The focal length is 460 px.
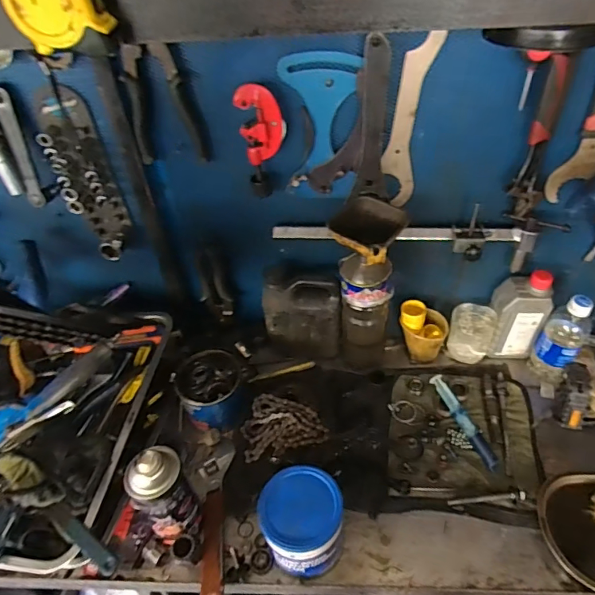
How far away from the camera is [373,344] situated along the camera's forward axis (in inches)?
30.43

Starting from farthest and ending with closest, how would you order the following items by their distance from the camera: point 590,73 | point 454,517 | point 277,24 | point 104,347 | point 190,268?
point 190,268, point 104,347, point 454,517, point 590,73, point 277,24

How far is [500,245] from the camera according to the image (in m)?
0.727

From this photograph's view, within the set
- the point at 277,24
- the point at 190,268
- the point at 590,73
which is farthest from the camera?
the point at 190,268

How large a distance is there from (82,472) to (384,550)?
0.409 m

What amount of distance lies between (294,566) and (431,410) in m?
0.318

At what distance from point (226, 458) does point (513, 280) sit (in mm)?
535

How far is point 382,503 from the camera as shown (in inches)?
25.55

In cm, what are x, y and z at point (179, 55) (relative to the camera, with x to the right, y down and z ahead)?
(-14.1, -29.0, 55.1)

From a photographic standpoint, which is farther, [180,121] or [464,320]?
[464,320]

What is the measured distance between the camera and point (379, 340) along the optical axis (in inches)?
30.27

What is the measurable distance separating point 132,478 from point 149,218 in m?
0.370

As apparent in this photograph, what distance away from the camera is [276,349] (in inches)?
32.67

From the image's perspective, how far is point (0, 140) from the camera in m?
0.632

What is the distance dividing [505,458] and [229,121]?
624 mm

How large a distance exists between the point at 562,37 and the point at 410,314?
489 mm

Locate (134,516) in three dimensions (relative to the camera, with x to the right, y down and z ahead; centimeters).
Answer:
(-23.1, 31.3, 67.5)

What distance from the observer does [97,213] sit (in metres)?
0.715

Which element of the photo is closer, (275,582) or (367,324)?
(275,582)

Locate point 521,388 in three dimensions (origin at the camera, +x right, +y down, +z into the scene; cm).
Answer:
(38.5, 15.6, 77.8)

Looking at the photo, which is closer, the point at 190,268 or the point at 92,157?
the point at 92,157

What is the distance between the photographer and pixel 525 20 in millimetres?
314

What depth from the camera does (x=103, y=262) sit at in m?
0.807
